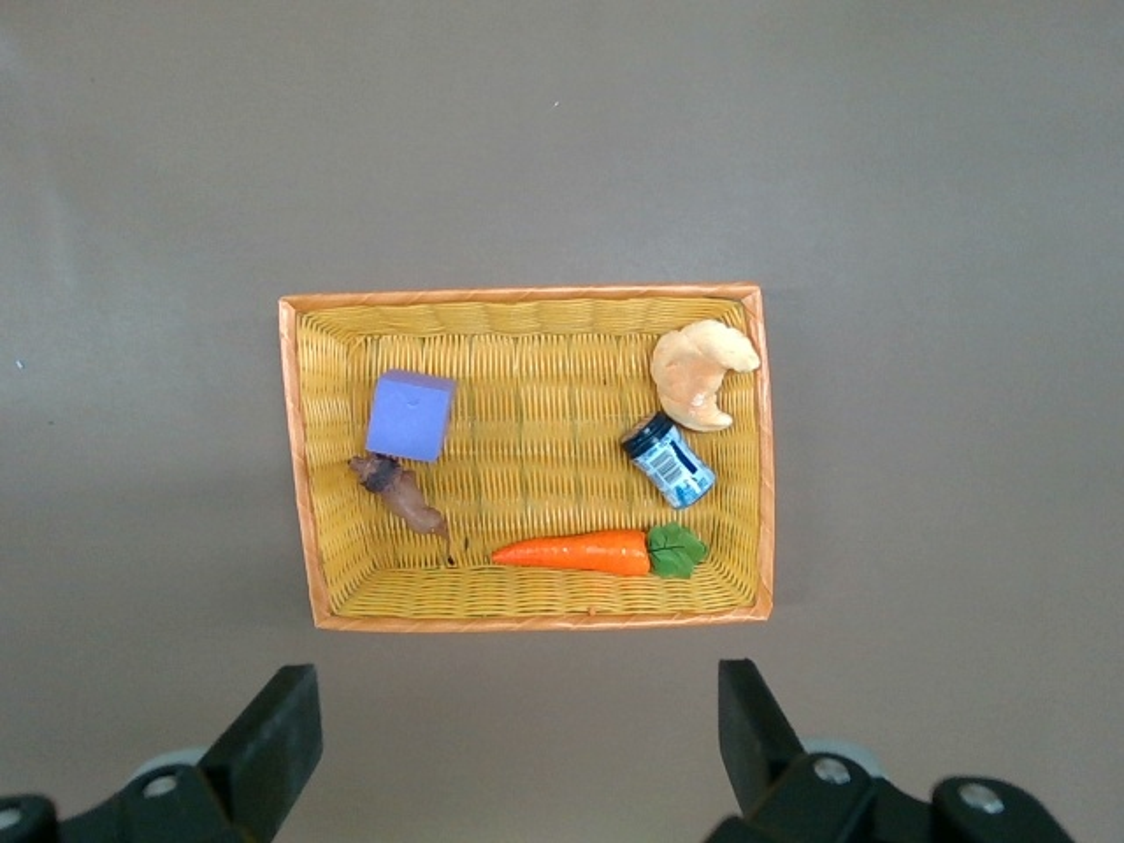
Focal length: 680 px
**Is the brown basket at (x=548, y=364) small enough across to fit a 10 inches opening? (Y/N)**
N

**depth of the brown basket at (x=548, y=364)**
24.2 inches

